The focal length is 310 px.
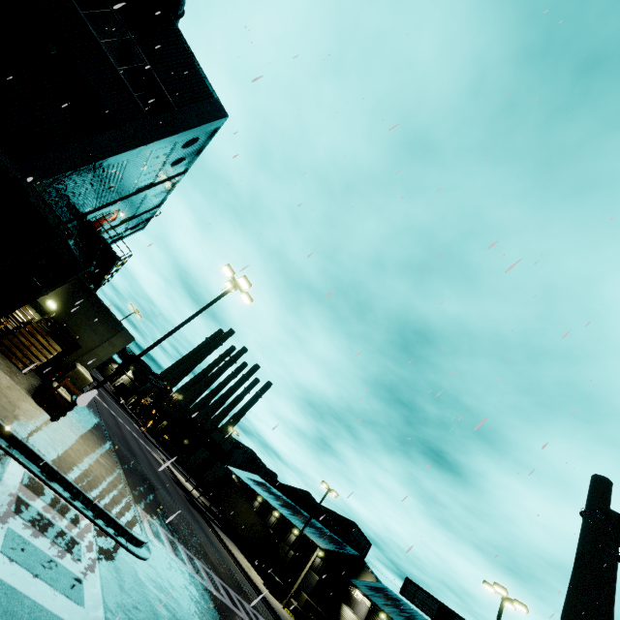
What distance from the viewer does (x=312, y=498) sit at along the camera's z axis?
44.1 m

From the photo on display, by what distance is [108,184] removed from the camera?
17.2m

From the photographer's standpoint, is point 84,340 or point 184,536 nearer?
point 184,536

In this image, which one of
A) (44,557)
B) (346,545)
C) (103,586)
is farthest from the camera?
(346,545)

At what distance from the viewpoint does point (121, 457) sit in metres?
20.4

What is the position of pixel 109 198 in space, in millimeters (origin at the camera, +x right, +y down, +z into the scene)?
(-12664, -7083, 19625)

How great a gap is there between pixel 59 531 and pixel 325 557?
3873 cm

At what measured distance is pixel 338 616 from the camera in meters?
32.7

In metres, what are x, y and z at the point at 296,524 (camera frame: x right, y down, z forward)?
(-1.50, 24.53, 35.44)

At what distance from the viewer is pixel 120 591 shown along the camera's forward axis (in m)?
7.13

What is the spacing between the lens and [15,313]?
1758 cm

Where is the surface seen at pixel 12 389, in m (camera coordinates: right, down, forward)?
(-10.65, 2.86, 11.08)

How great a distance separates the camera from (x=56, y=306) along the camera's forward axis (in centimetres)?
1850

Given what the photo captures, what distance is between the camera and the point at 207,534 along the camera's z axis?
25703mm

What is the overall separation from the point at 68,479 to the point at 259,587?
882 inches

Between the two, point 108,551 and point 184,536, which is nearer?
point 108,551

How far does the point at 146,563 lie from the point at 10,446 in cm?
544

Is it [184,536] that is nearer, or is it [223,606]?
[223,606]

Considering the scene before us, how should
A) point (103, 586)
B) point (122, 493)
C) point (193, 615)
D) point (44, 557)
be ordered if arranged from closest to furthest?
point (44, 557) → point (103, 586) → point (193, 615) → point (122, 493)

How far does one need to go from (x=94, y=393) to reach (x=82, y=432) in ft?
61.4

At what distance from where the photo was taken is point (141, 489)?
1784 cm

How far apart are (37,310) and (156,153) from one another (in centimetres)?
1151

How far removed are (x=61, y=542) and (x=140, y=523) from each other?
5.35 metres
